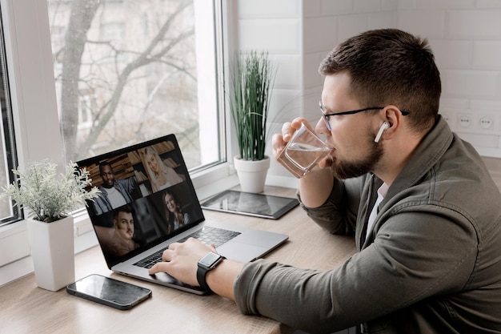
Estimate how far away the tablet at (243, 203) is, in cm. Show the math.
Opposite edges: (208, 198), (291, 210)
Real size across the view ≈ 26.7 cm
Apparent size = √((291 - 208)² + (210 - 198)²) = 84 px
Focal length ≈ 640 px
Distance from the camera = focal length × real size / apparent size = 640 × 26.7 / 84 = 203.4 cm
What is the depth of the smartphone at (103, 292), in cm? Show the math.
Opposite edges: (66, 287), (151, 295)
Real size across the view ≈ 18.5 cm
Apparent size = √((151 - 66)² + (295 - 287)²) = 85 px
Distance from the camera = focal length × real size / apparent size = 640 × 18.5 / 85 = 139.3 cm
